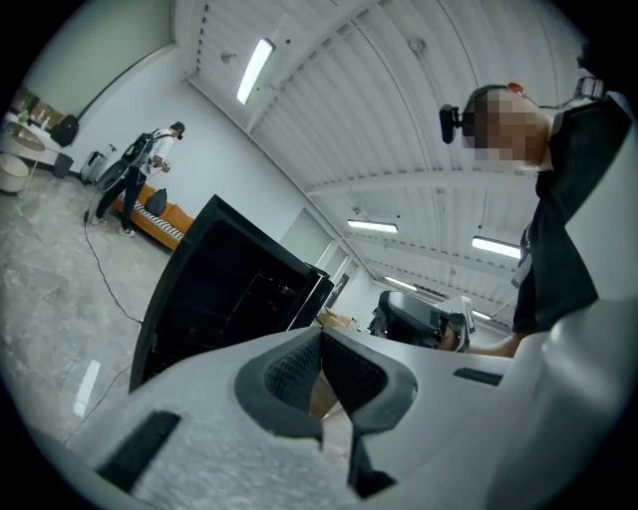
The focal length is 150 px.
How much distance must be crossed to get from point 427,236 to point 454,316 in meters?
3.027

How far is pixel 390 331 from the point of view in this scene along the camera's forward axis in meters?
0.166

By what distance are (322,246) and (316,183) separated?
1842mm

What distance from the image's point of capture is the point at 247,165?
2.593 m

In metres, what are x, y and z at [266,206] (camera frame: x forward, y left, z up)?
(3.060, 1.117, 1.017)

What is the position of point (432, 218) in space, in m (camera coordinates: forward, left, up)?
(2.066, -1.831, 0.571)

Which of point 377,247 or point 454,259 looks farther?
point 377,247

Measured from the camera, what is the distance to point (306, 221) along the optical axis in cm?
382.7

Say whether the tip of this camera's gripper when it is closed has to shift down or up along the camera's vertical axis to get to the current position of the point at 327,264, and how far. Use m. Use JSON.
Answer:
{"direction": "down", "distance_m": 0.272}

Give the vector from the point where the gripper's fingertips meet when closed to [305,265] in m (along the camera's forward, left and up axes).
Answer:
(0.317, 0.046, 0.020)

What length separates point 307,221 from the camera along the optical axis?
3852 millimetres

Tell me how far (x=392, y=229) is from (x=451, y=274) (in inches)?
83.54

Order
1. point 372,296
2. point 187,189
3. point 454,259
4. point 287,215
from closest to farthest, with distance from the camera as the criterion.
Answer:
1. point 187,189
2. point 454,259
3. point 287,215
4. point 372,296

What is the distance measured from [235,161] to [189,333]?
10.246 ft

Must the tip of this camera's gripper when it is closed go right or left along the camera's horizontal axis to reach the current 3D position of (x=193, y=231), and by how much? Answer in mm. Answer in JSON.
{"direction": "left", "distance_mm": 247}

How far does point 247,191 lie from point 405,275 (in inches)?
194.54

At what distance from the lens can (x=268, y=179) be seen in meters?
2.933

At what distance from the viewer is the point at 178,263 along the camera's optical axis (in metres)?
0.230

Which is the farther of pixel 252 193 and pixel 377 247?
pixel 377 247

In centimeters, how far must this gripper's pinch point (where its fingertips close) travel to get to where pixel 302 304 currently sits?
33.4

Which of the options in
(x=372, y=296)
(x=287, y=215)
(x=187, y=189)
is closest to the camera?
(x=187, y=189)

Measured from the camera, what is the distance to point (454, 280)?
3009 millimetres

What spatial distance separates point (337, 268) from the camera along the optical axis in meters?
5.019

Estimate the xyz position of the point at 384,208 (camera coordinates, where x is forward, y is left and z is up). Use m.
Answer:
(2.618, -1.223, 0.846)

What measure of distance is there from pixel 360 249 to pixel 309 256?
187.4cm

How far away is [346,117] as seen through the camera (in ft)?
4.741
